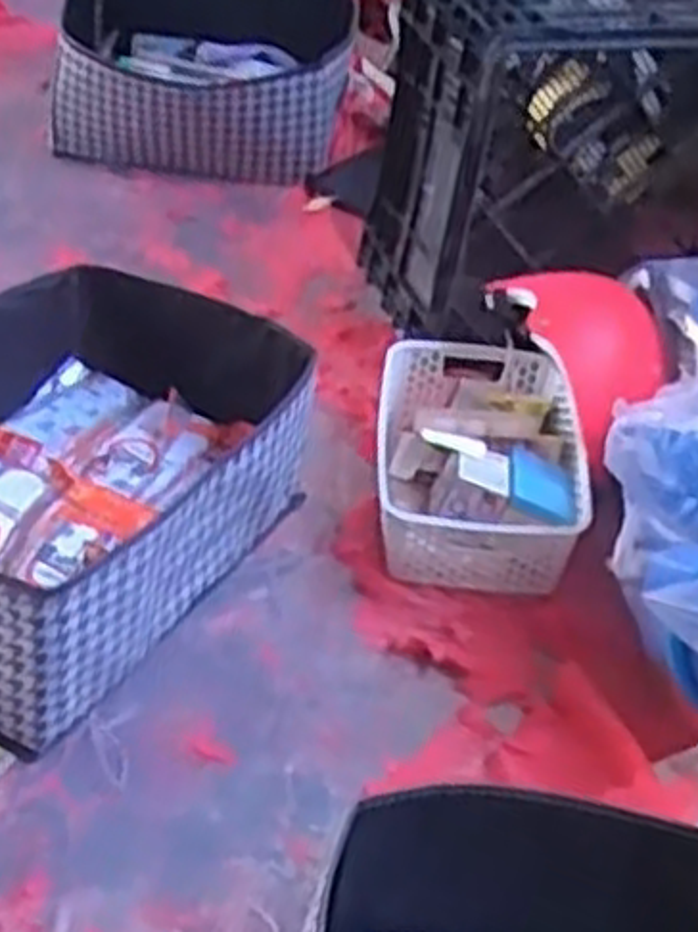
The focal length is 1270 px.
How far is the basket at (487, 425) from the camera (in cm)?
129.2
